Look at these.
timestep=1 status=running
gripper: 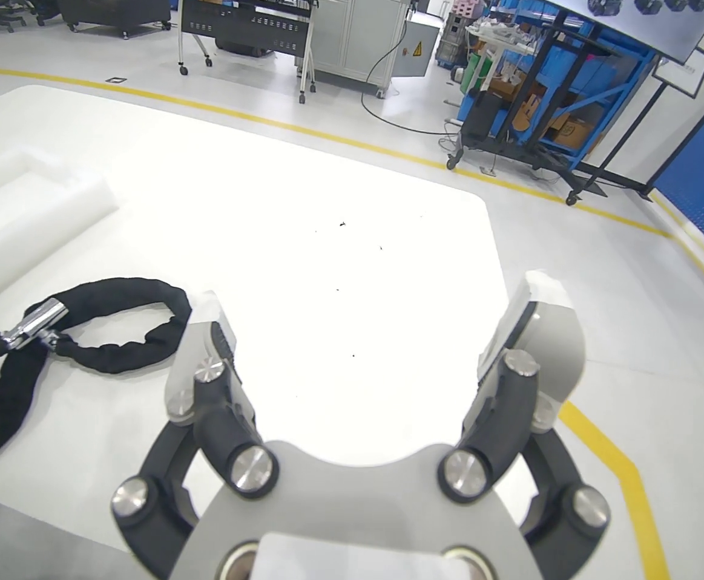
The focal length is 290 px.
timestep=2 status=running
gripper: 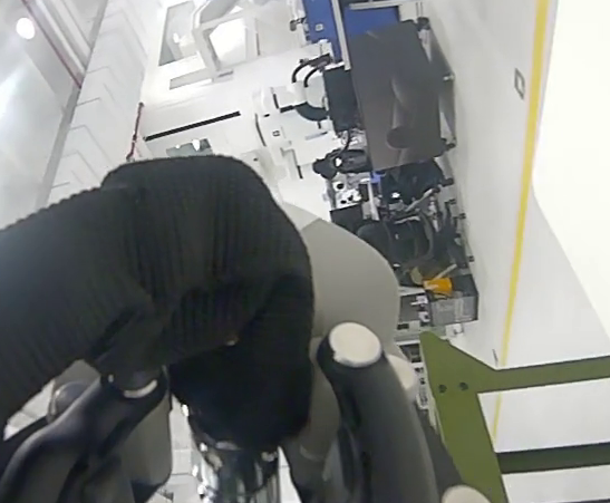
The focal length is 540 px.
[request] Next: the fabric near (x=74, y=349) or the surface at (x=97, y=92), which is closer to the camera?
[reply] Looks like the fabric near (x=74, y=349).
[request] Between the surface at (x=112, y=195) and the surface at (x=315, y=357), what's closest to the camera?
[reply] The surface at (x=112, y=195), it seems.
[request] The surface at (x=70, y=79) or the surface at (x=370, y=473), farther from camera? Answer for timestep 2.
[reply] It's the surface at (x=70, y=79).
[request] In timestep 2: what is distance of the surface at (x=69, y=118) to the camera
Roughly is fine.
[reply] Estimated at 467 cm.
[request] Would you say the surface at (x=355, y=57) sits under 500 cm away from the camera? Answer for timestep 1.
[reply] yep
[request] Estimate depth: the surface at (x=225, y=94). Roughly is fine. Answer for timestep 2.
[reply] About 526 cm from the camera.
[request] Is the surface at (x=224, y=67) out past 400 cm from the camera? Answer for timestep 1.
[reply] nope
